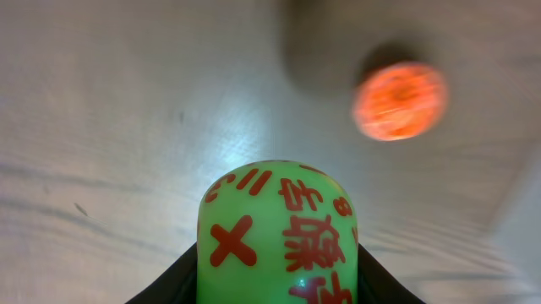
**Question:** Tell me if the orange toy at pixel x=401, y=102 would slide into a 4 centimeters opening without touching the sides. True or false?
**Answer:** False.

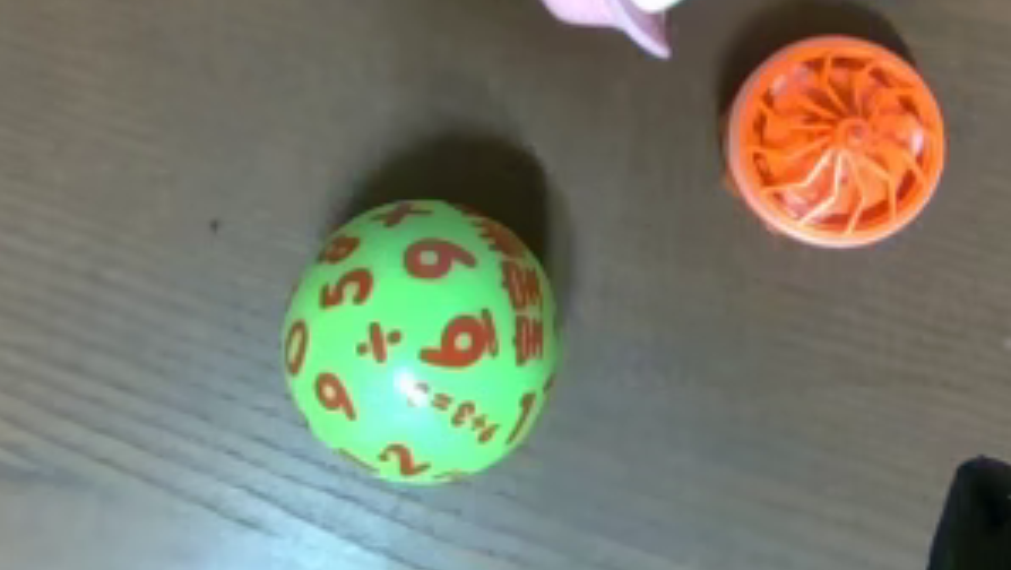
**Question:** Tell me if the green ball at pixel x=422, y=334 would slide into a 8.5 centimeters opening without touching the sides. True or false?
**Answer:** True.

